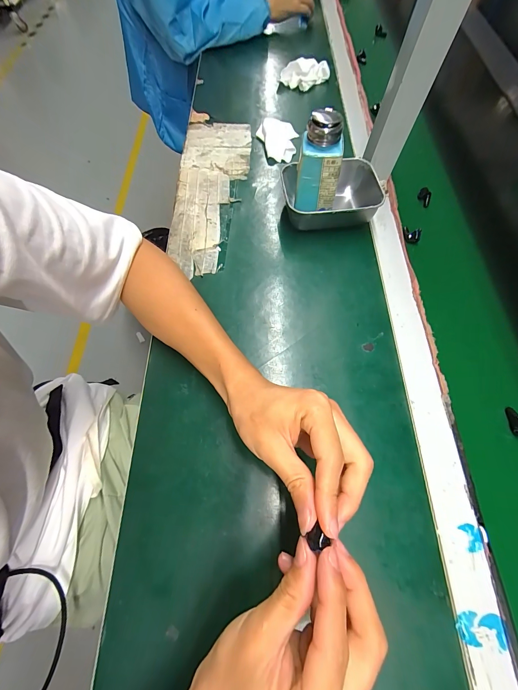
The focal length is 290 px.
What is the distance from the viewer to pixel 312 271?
1.301ft

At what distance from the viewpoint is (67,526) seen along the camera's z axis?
384 mm

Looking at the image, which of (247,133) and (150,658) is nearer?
(150,658)

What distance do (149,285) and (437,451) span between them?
0.349 m

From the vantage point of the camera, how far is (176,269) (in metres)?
0.327

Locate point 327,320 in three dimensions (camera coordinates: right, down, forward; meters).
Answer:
(0.087, -0.031, 0.365)

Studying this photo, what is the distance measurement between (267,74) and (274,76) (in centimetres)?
3.6

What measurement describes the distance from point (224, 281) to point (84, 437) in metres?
0.306

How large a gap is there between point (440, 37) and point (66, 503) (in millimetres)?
709

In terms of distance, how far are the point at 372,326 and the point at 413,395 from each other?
0.094m

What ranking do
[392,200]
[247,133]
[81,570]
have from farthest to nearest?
1. [247,133]
2. [392,200]
3. [81,570]

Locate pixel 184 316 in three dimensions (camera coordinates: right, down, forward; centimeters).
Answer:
(-7.6, -2.9, 29.3)

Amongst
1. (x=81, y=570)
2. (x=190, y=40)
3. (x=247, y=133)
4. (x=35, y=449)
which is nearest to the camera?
(x=35, y=449)

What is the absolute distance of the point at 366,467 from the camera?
7.94 inches

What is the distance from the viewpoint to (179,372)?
0.335 meters

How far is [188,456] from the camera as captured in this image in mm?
297

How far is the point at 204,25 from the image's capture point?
0.623 meters

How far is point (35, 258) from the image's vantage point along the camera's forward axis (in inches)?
8.91

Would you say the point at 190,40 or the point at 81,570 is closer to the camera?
the point at 81,570

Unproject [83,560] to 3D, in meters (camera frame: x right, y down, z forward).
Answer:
(-0.239, 0.294, 0.392)

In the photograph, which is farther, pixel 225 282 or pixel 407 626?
pixel 225 282

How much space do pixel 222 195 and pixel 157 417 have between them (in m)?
0.348

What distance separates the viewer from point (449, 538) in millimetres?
268
